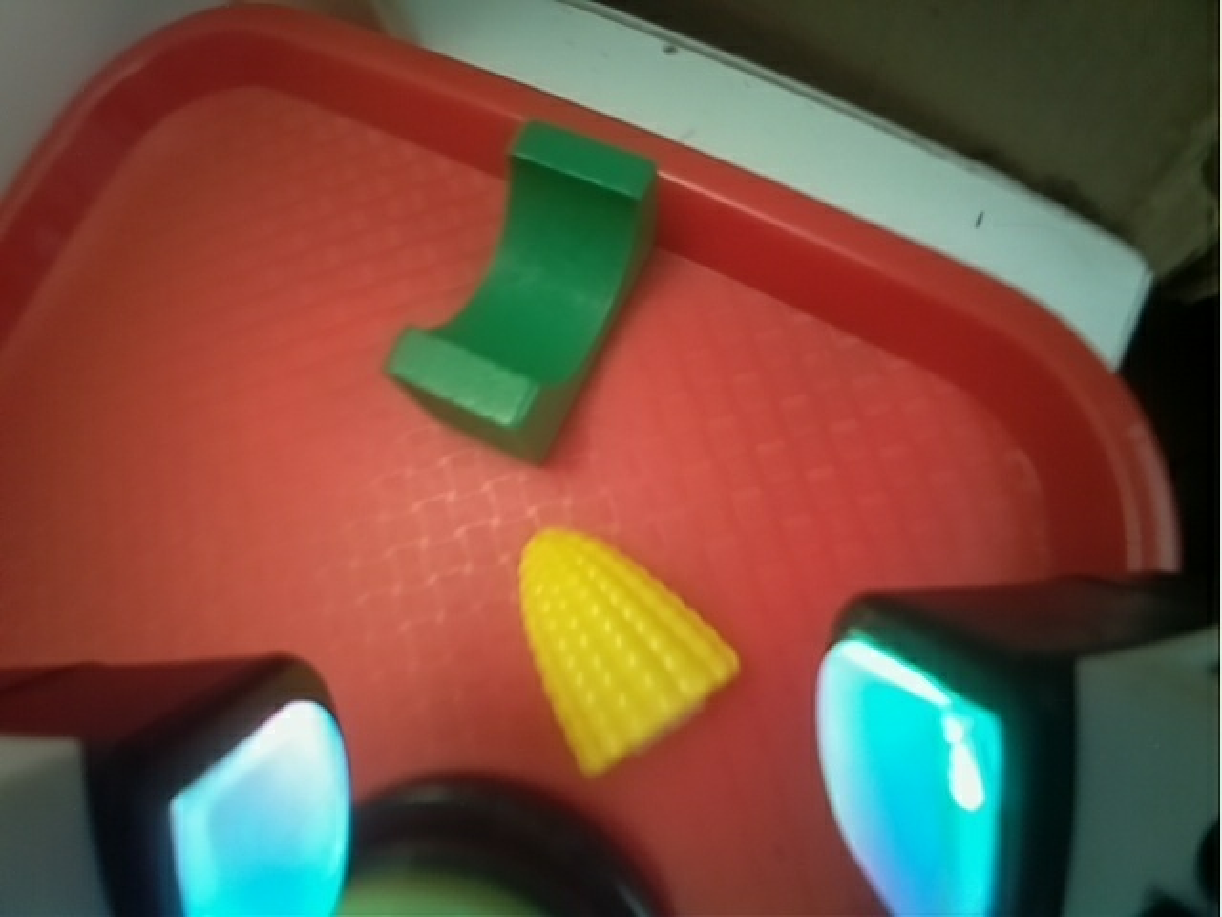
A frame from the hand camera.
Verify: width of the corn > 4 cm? No
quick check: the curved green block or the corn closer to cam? The corn
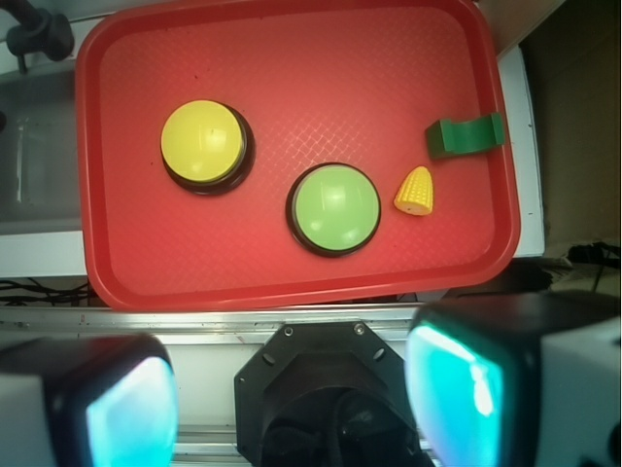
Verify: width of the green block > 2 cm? Yes
